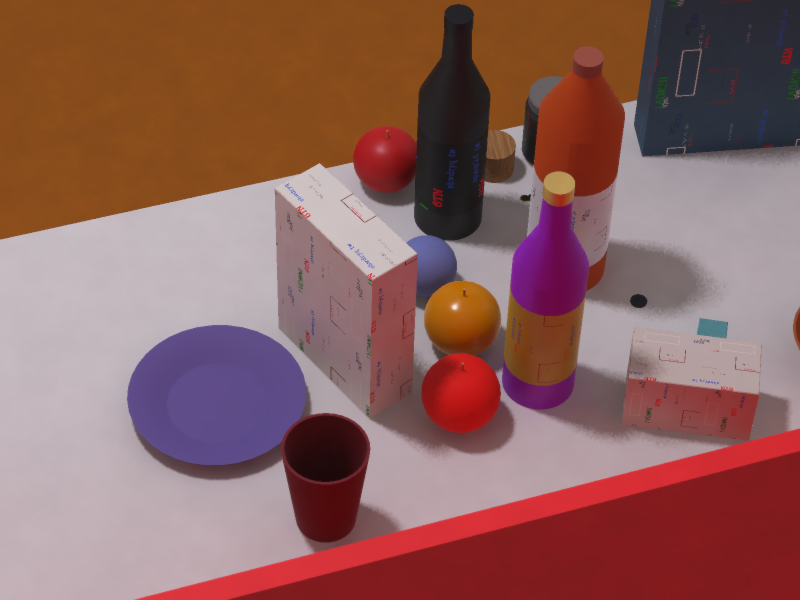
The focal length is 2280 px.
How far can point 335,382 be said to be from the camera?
2.385 m

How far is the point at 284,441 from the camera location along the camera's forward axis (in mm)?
2195

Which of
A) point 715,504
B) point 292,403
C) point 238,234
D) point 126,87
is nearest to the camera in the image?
point 715,504

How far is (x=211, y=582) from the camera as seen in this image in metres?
1.660

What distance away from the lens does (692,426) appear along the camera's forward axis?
2347 mm

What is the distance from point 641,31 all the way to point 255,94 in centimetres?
68.6

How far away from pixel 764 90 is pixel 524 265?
476 mm

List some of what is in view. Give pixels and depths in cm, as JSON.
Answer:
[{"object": "box", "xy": [345, 289], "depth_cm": 225.4}, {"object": "plate", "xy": [216, 394], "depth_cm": 237.2}]

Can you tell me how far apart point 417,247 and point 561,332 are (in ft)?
0.735

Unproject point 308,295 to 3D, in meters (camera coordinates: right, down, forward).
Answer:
(-0.094, -0.005, 2.333)

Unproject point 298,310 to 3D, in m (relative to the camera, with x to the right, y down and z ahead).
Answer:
(-0.105, 0.011, 2.372)

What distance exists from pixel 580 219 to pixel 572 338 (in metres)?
0.150

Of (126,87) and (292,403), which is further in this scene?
(126,87)

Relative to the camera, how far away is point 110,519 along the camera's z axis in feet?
7.450

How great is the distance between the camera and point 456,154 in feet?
7.948

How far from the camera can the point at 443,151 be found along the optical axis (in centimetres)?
242.1

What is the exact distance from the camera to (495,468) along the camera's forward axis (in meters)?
2.322

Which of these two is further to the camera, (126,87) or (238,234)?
(126,87)
